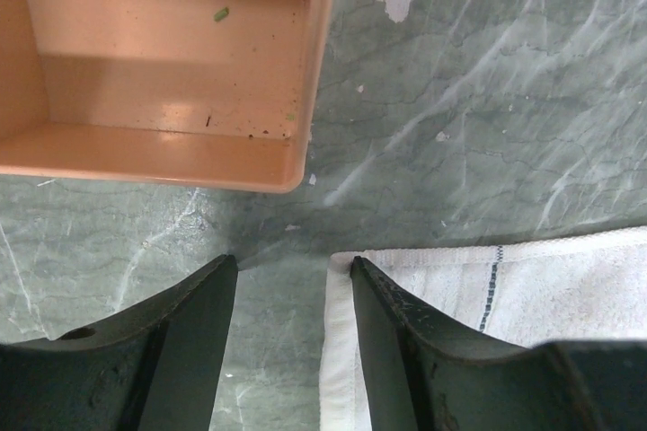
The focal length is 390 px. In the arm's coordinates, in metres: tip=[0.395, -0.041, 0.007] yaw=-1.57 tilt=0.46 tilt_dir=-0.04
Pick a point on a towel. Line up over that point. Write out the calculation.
Towel: at (594, 286)
Where the gripper would land: (293, 257)
Gap right in the picture ≈ 0.127 m
Gap up in the picture ≈ -0.014 m
Picture right, in the arm's axes = (cos(yaw), sin(yaw)) = (cos(-1.57), sin(-1.57)) = (0.001, -1.000)
Picture up, in the arm's axes = (-sin(yaw), cos(yaw)) = (1.000, 0.001)
Move = gap right × picture right + gap up × picture up = 0.127 × (0.001, -1.000) + (-0.014) × (1.000, 0.001) = (-0.014, -0.127) m
Target = tip + move = (0.395, -0.041) + (-0.014, -0.127) = (0.381, -0.168) m
Distance to move = √((-0.014)² + (-0.127)²) = 0.128 m
Lined up to begin with (within 0.02 m)? 0.128 ≥ 0.02, so no
